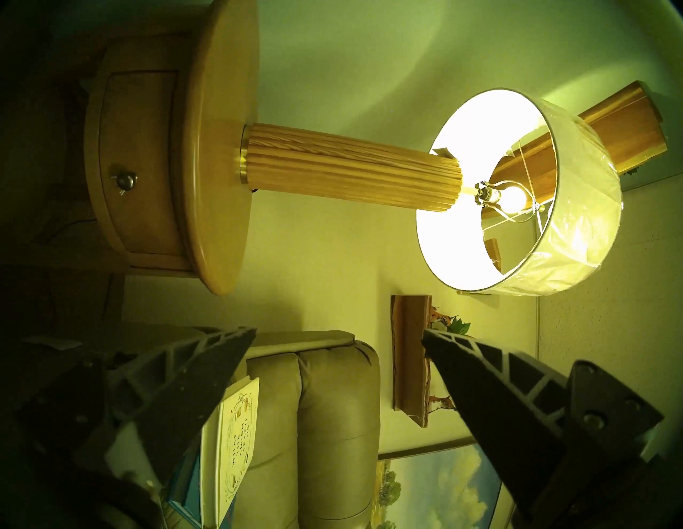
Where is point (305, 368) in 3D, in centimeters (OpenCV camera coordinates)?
(-9.9, 30.5, 73.8)

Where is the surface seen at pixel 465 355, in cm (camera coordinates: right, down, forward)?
(4.0, 2.9, 7.9)

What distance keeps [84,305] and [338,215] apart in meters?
1.18

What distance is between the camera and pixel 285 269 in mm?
1271

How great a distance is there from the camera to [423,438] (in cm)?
133.1

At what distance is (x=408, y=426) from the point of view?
4.338 feet

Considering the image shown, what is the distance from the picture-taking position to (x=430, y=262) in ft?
2.35

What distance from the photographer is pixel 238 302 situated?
119.7 cm

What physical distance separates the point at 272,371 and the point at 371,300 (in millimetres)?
772

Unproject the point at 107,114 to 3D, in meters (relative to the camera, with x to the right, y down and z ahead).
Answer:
(-0.222, -0.142, 0.197)

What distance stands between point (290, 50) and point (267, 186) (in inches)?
16.12

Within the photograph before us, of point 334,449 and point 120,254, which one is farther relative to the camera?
point 334,449

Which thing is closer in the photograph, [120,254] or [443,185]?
[120,254]

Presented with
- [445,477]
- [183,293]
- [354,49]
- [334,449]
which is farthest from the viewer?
[445,477]

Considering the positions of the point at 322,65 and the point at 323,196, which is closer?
the point at 323,196

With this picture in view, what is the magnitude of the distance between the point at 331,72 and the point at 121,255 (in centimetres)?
67.4

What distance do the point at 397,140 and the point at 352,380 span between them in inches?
34.07

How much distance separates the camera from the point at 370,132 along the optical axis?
3.010 ft

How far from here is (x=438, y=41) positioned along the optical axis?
1.733 feet

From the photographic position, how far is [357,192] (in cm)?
49.1

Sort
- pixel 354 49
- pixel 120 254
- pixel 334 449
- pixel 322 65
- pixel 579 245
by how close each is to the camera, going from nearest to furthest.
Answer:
pixel 120 254, pixel 579 245, pixel 354 49, pixel 322 65, pixel 334 449

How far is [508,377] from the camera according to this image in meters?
0.07

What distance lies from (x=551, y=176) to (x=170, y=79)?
1134 millimetres
